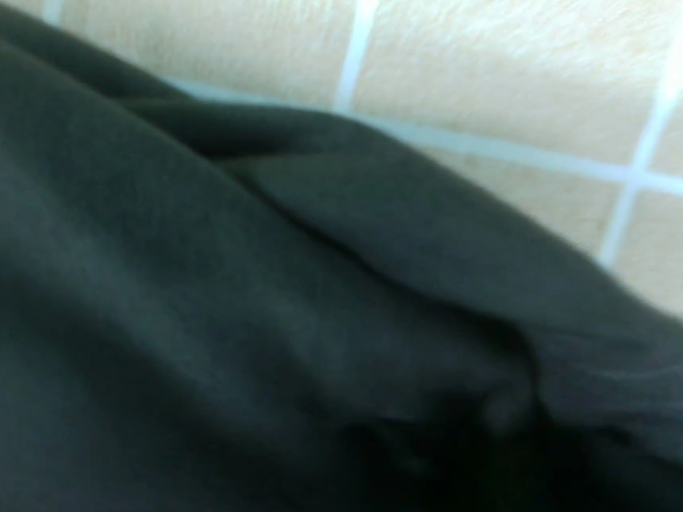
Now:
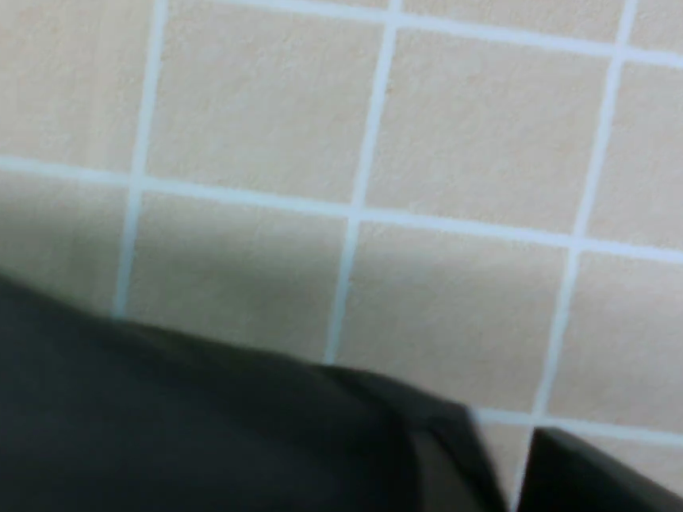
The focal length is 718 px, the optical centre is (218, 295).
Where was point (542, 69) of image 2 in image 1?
out of view
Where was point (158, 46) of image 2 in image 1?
out of view
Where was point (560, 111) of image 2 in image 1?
out of view
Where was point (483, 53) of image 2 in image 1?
out of view
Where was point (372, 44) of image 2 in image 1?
out of view
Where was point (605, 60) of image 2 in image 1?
out of view
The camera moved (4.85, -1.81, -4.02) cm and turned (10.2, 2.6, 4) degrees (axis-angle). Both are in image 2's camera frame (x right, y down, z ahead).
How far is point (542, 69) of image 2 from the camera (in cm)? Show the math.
In image 1: out of view, so can't triangulate
Depth ≈ 13.9 cm
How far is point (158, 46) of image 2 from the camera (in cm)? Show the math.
In image 1: out of view, so can't triangulate
Depth ≈ 14.2 cm
